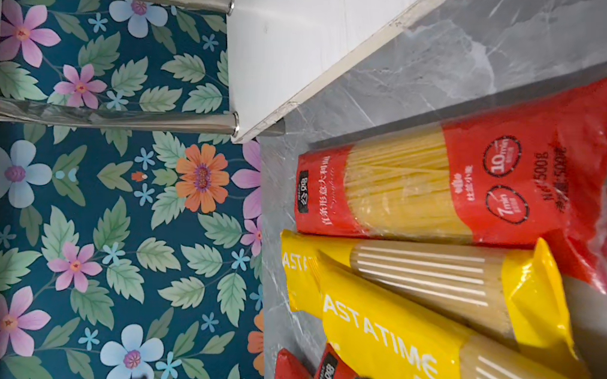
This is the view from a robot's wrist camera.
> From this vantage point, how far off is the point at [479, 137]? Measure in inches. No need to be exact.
9 in
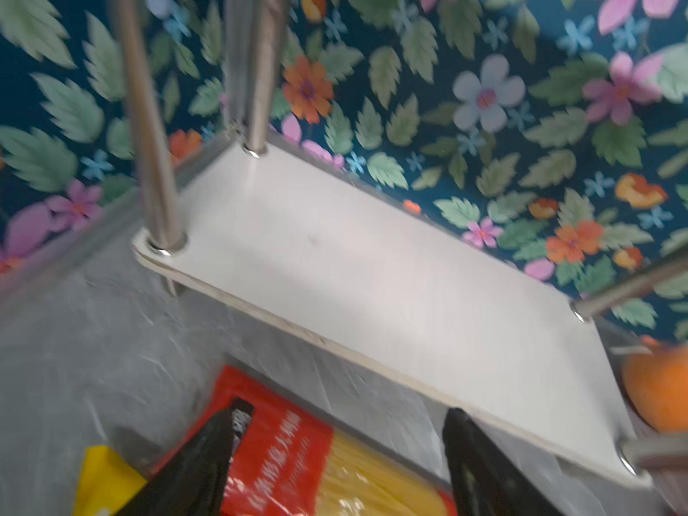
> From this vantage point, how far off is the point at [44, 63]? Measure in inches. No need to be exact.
10 in
